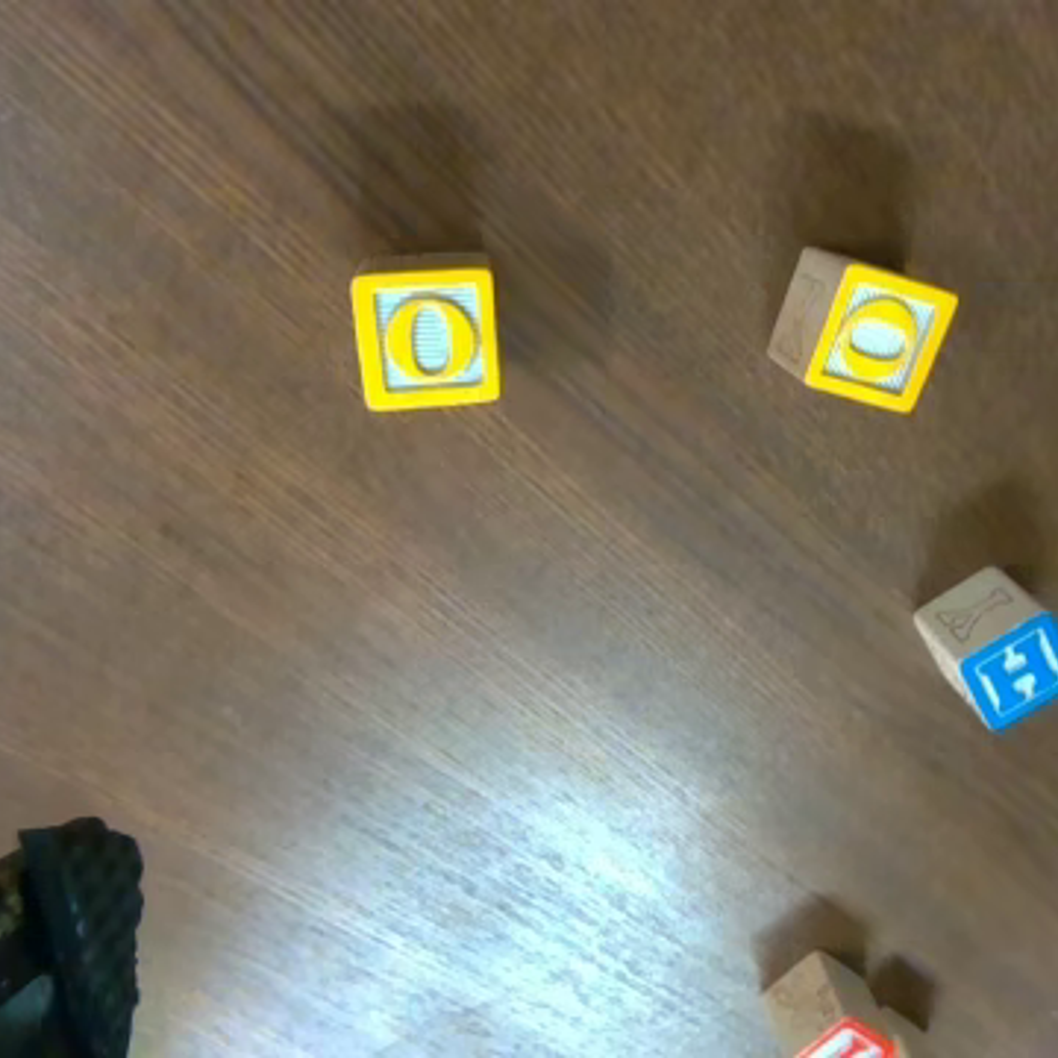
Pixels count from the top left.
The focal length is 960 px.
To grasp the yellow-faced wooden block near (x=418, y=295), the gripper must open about 0.031 meters.
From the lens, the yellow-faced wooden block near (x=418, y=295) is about 0.207 meters away.
